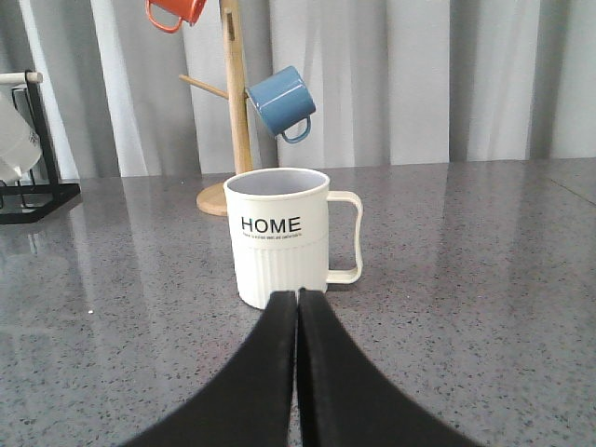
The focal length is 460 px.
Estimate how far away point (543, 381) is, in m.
0.275
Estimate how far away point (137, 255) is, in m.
0.473
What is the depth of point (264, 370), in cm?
7.7
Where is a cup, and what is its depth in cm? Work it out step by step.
Location: (280, 98)
Endpoints: (262, 120), (310, 95)
Apparent span = √((310 - 262)² + (120 - 95)²) = 54 px
Real span ≈ 6.8 cm
Depth = focal length · real span / apparent span = 460 · 6.8 / 54 = 57.9 cm
